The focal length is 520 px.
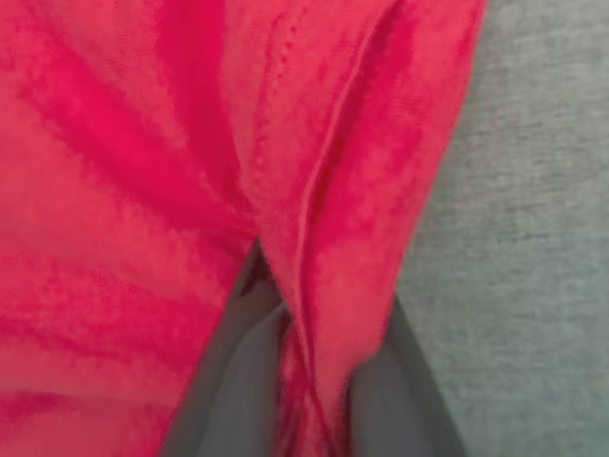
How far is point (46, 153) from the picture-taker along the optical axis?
0.10 meters

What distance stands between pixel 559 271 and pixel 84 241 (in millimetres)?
91

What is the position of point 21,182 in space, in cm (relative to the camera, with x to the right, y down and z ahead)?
(-5.9, -1.0, 10.7)

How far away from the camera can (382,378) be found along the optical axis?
0.07m

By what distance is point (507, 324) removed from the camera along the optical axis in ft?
0.32

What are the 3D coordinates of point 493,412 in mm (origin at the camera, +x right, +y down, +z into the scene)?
(34, 33, 100)

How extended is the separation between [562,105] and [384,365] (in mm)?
56

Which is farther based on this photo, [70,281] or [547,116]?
[70,281]

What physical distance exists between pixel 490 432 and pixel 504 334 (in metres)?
0.02

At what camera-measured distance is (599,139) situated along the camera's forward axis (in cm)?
8.9

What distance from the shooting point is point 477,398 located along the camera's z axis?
100 mm

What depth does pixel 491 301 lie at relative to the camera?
9.7cm

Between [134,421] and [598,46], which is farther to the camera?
[134,421]

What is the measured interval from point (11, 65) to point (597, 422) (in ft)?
0.44

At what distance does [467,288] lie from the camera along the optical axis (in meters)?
0.10

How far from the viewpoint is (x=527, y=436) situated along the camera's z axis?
0.324 feet

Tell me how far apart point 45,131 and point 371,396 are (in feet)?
0.27

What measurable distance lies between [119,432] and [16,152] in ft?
0.21

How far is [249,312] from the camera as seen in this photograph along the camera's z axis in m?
0.08

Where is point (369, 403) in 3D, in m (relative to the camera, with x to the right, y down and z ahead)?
(0.008, 0.021, 0.067)
